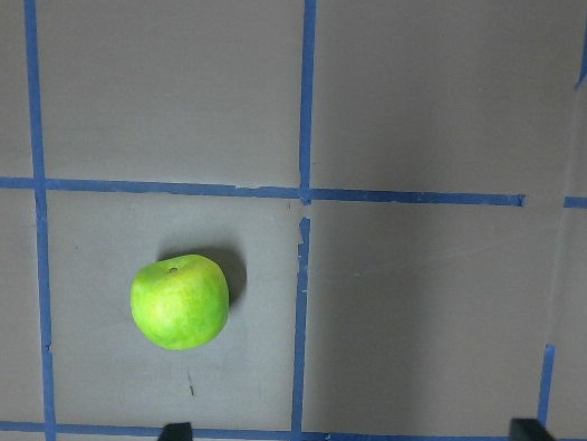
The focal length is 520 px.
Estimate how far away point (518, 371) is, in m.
0.498
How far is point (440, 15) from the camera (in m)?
0.442
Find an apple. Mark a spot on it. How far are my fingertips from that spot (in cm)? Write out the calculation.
Where the fingertips would meet: pixel (347, 431), depth: about 16.0 cm
Apple: pixel (179, 294), depth: about 41.1 cm
Forward = object depth - fingertip depth = 41.1 - 16.0 = 25.1 cm
Right of the fingertips: about -11.4 cm
Down from the fingertips: about -1.9 cm
Straight-line distance = sqrt(forward^2 + right^2 + down^2) = sqrt(25.1^2 + (-11.4)^2 + (-1.9)^2) = 27.6 cm
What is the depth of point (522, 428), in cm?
13.7
